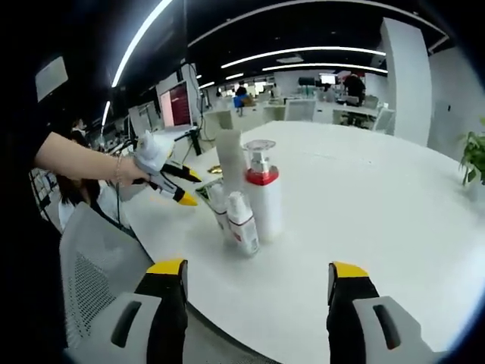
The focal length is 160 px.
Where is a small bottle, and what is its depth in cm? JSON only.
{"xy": [239, 212], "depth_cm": 19.9}
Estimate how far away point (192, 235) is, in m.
0.305
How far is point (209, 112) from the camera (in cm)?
337.6
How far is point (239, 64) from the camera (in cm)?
431.9
